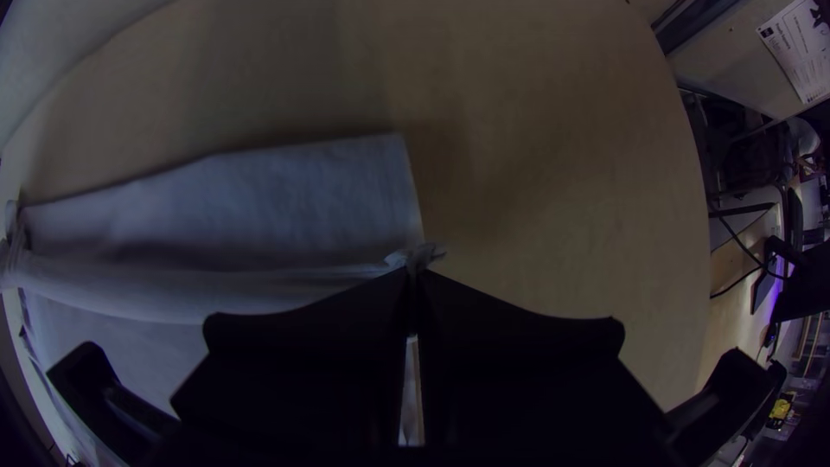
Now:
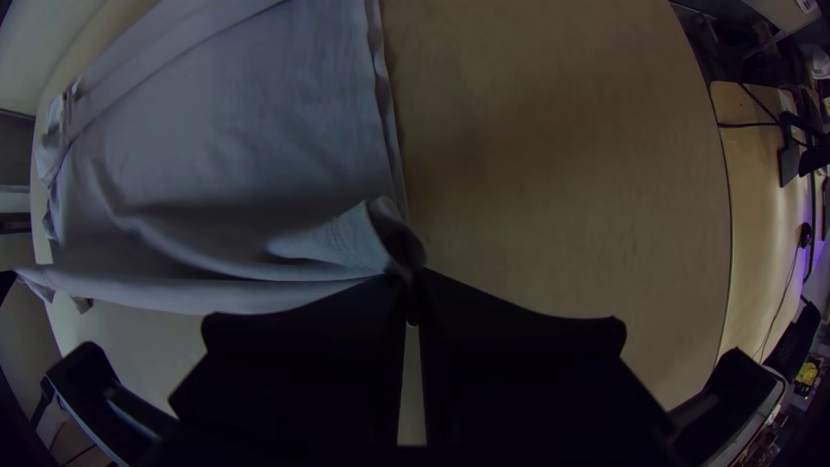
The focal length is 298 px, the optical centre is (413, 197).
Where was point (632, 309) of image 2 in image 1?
out of view
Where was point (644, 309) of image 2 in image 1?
out of view
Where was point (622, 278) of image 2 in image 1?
out of view
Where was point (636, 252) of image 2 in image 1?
out of view
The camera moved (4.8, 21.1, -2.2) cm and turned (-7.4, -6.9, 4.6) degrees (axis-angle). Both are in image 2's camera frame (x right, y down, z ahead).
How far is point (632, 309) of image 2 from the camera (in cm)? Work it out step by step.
In image 1: out of view, so can't triangulate
Estimated depth: about 16.4 cm
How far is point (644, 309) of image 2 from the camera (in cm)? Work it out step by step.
In image 1: out of view, so can't triangulate
Estimated depth: about 16.3 cm
